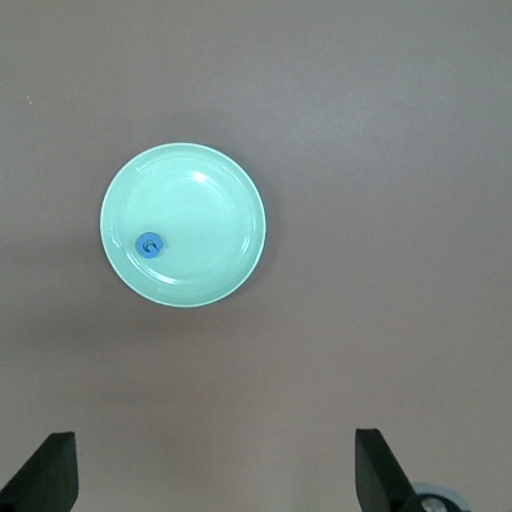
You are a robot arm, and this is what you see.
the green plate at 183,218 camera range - 58.6 centimeters.
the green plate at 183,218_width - 19.8 centimeters.
